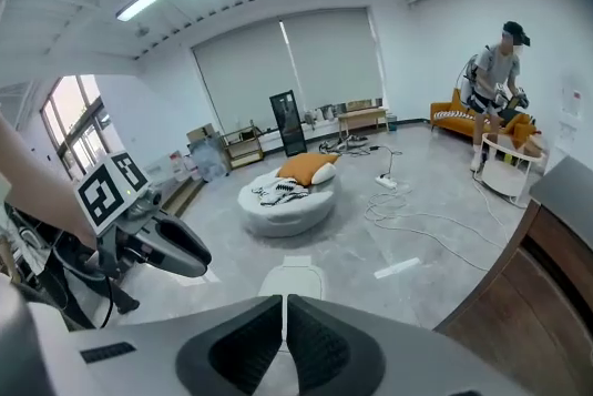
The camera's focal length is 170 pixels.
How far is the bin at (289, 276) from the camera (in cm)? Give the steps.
True size ≈ 19.7 cm
Edge pixels: (264, 280), (323, 277)
Size in pixels = √((323 - 264)² + (280 - 277)²) = 59 px
Depth = focal length × true size / size in pixels = 170 × 19.7 / 59 = 56.8 cm
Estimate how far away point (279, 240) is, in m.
1.29
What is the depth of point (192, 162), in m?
2.99
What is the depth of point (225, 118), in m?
3.06
